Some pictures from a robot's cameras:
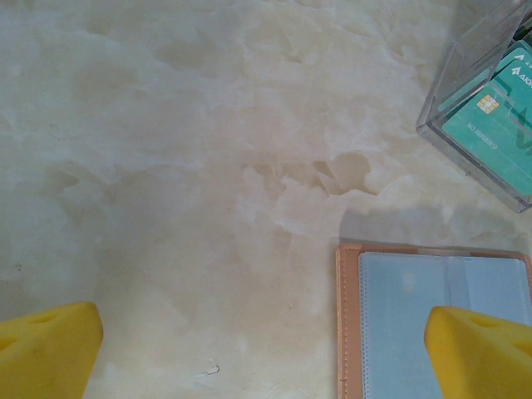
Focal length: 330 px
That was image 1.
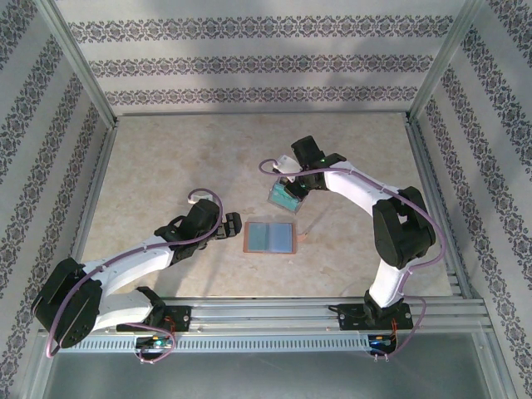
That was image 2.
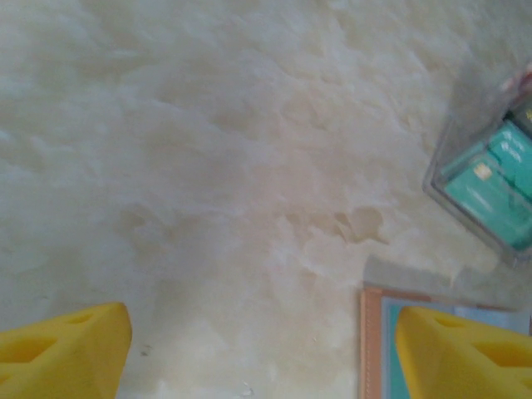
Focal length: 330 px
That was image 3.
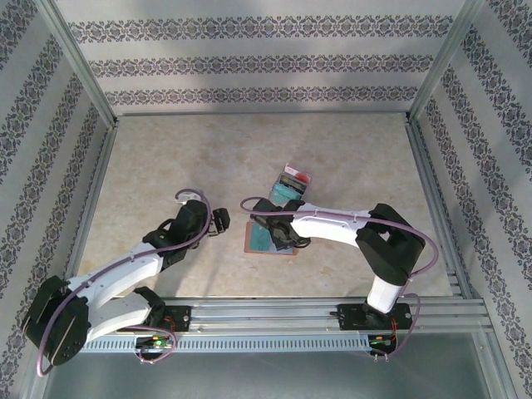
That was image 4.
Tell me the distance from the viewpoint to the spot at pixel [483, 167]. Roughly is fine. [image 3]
That's 241 millimetres.
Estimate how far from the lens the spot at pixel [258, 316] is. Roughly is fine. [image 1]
The depth is 162 millimetres.
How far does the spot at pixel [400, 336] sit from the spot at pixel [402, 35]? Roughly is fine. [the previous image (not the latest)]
~310 millimetres
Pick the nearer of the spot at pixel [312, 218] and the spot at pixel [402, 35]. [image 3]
The spot at pixel [312, 218], it seems.
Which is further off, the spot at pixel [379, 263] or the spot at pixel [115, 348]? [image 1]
the spot at pixel [379, 263]
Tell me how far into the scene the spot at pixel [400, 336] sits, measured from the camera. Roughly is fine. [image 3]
Around 93 millimetres.
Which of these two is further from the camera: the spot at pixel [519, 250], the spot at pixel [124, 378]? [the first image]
The spot at pixel [519, 250] is the more distant one.
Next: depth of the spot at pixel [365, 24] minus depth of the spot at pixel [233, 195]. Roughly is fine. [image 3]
Around 94 millimetres deeper.
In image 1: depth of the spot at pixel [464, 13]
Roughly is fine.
It's 269 millimetres away.
